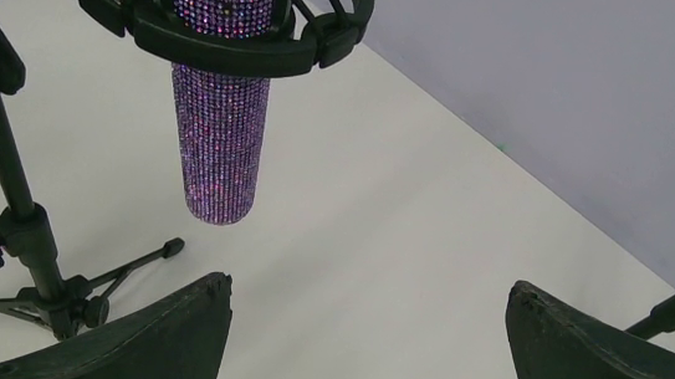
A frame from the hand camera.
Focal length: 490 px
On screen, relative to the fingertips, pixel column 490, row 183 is higher.
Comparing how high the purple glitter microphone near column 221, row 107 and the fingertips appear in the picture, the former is higher.
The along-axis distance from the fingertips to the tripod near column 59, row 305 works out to 0.075 meters.
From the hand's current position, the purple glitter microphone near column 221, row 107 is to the left.
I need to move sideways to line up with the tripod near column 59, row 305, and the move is 0.196 meters to the left.
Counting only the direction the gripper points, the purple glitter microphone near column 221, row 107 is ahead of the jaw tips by 0.086 meters.
